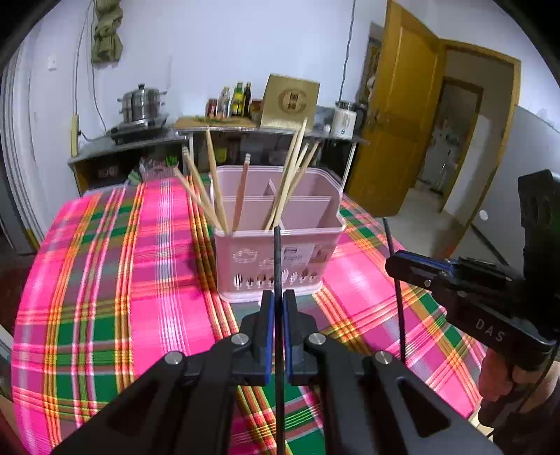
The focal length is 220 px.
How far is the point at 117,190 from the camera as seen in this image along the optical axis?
0.438 metres

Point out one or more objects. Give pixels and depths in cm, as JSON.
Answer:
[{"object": "pink basket", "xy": [265, 251], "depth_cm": 22.7}, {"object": "plaid tablecloth", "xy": [105, 280], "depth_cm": 24.8}, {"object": "yellow door", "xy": [399, 119], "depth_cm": 127.9}]

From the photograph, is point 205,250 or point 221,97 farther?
point 221,97

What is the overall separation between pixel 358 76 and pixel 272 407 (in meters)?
2.024

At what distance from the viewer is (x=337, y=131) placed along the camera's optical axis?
3.876 ft

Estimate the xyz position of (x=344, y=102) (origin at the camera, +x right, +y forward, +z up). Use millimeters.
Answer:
(413, 1072, 847)

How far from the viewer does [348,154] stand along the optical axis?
1326 millimetres

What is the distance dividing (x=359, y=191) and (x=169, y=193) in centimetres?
150.1

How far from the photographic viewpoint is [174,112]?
3.818 feet

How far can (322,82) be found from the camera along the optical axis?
1.306 meters

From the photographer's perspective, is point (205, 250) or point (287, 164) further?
point (205, 250)

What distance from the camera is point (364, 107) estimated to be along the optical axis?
1.091 meters

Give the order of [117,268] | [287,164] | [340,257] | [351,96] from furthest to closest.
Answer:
[351,96] → [340,257] → [117,268] → [287,164]

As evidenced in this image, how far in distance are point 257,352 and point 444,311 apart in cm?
38.4

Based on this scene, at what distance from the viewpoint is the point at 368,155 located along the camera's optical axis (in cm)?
141.3

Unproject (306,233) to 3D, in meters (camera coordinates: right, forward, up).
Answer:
(0.030, 0.221, 0.007)

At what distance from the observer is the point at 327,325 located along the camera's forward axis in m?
0.258

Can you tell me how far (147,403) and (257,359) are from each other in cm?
4.4
